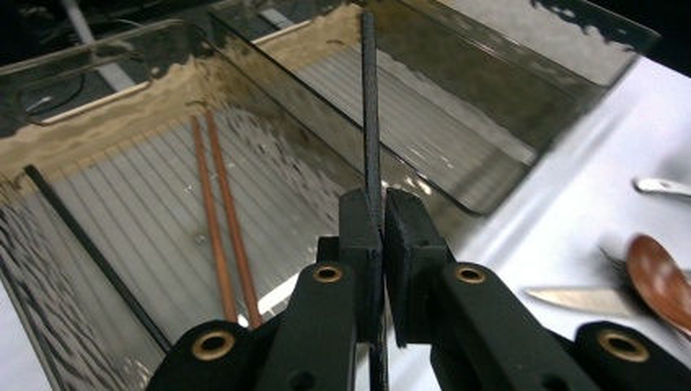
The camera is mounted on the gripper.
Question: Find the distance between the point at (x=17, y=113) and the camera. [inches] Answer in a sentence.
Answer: From where the picture was taken, the point at (x=17, y=113) is about 8.9 inches away.

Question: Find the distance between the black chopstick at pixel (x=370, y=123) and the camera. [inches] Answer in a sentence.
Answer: From where the picture was taken, the black chopstick at pixel (x=370, y=123) is about 4.6 inches away.

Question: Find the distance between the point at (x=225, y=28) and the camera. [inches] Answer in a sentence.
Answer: From where the picture was taken, the point at (x=225, y=28) is about 10.5 inches away.

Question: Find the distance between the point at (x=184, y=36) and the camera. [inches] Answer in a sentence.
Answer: From where the picture was taken, the point at (x=184, y=36) is about 10.6 inches away.

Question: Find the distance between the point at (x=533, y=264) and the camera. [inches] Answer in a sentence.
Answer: From where the picture was taken, the point at (x=533, y=264) is about 10.2 inches away.

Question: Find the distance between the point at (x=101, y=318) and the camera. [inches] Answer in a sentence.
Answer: From where the picture was taken, the point at (x=101, y=318) is about 8.1 inches away.

